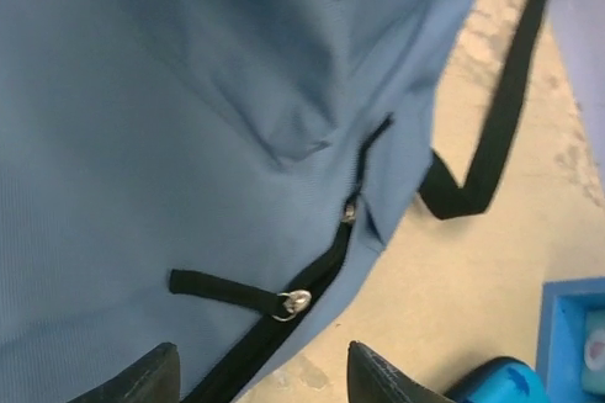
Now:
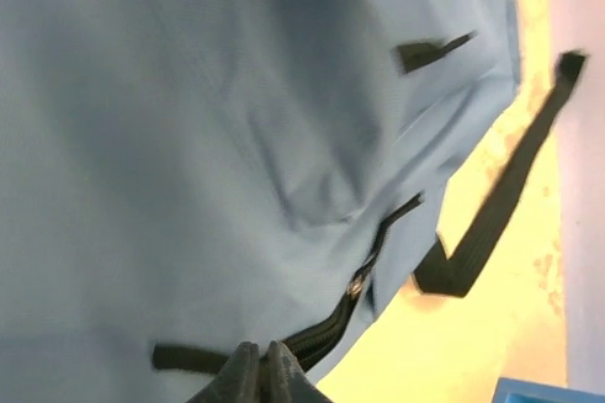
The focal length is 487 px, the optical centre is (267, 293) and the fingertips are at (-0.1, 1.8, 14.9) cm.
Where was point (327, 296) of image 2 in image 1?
[323, 228]
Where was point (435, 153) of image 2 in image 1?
[400, 73]
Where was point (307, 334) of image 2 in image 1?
[313, 268]
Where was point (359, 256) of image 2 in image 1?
[346, 185]
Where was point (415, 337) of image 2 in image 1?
[439, 262]
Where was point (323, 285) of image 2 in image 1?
[317, 217]
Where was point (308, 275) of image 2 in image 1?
[302, 211]
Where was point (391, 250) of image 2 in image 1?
[380, 175]
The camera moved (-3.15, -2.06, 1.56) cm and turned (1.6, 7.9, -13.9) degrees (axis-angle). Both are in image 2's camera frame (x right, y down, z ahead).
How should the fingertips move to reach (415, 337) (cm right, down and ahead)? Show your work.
Same point in image 1: (439, 262)
Lens distortion: small
Corrected for the turn = (439, 262) rotated by (-1.6, -7.9, 13.9) degrees = (368, 309)
Shift in x = 368 - 415 = -47 px
Pixels from centre = 368 - 267 = 101 px
Depth = (focal length × move right - pixels from centre × move ahead) / shift = (487 × (-3.15) - 101 × 1.56) / (-47) = (-1534.05 - 157.56) / (-47) = -1691.61 / (-47) = 36.0 cm
Right of the camera = (x - centre x) × depth / focal length = (415 - 267) × 36.0 / 487 = 10.9 cm
Down from the camera = (y - centre y) × depth / focal length = (337 - 293) × 36.0 / 487 = 3.3 cm
From the fingertips = (right, down, depth) - fingertips = (10.9, 3.3, 36.0) - (-0.1, 1.8, 14.9) = (11.0, 1.5, 21.1) cm
If I closed now, would that point be between the fingertips? no
